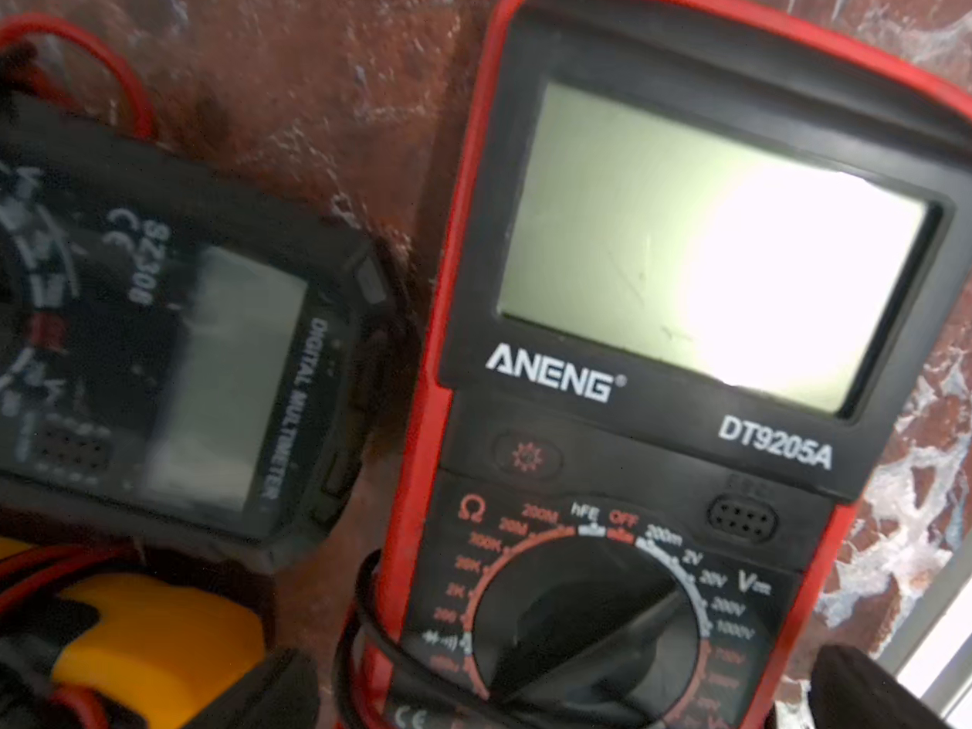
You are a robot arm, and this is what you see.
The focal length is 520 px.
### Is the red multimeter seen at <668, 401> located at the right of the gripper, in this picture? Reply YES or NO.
YES.

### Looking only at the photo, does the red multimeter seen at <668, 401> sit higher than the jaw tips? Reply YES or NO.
YES.

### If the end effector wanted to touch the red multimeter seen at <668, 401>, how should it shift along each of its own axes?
1.8 centimeters right; 4.4 centimeters up; 1.6 centimeters forward.

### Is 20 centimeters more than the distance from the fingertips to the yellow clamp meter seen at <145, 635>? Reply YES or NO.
YES.

